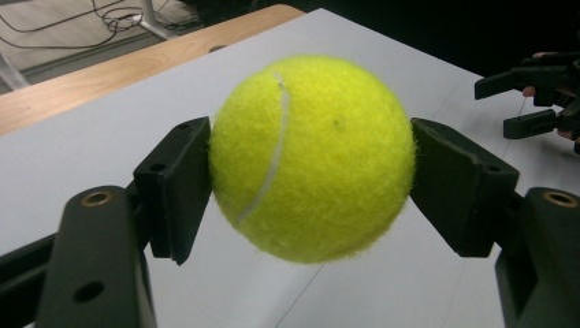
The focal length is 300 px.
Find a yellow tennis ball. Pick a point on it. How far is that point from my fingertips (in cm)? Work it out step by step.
Where the fingertips would meet: at (302, 151), depth ≈ 10.8 cm
Yellow tennis ball: at (311, 157), depth ≈ 6.4 cm
Forward = object depth - fingertip depth = 6.4 - 10.8 = -4.4 cm
Right of the fingertips ≈ 0.0 cm
Down from the fingertips ≈ 0.3 cm
Total distance = √(forward² + right² + down²) = √((-4.4)² + 0.0² + 0.3²) = 4.4 cm
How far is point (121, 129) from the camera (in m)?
0.300
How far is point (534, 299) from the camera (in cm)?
5.9
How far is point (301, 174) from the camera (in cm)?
6.4
